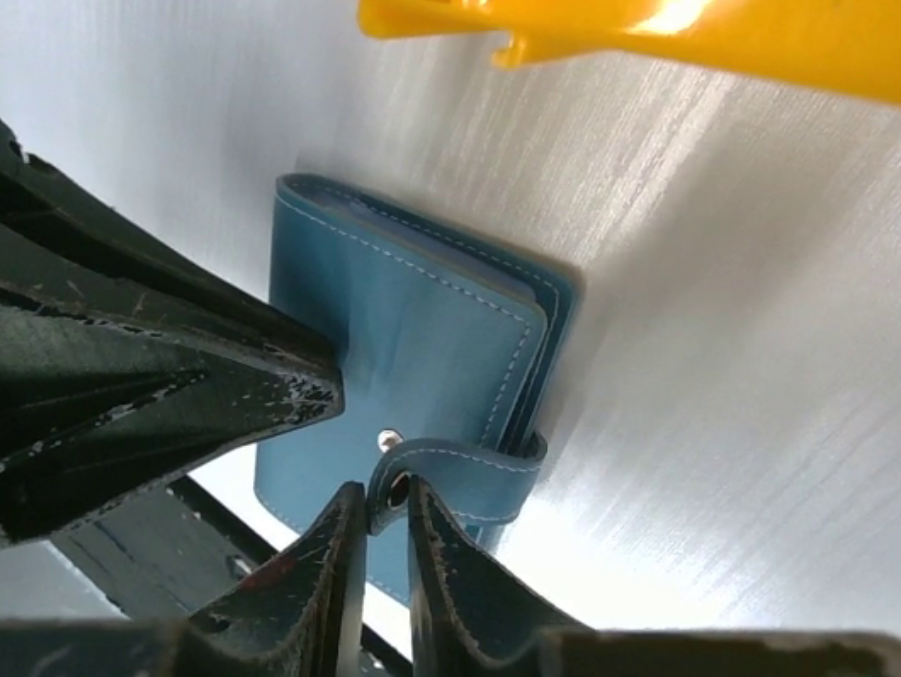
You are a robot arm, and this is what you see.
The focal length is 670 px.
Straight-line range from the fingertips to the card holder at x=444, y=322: 4.0 cm.
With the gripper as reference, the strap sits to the right.
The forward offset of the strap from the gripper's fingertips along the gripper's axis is 0.6 cm.
